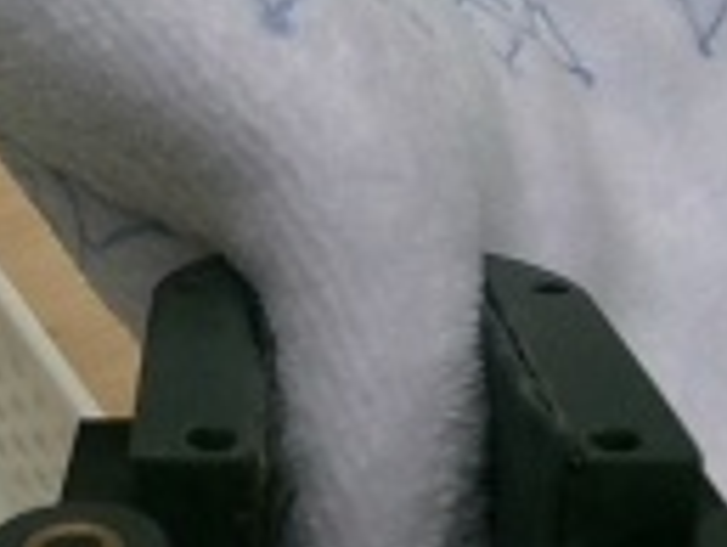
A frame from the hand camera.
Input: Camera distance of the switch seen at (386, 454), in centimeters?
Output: Not visible.
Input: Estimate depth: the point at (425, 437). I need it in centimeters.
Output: 9.3 centimeters.
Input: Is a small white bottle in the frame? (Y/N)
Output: N.
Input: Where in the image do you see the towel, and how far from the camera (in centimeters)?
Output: (611, 59), 16.5 centimeters
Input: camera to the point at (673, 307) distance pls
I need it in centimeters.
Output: 14.5 centimeters.
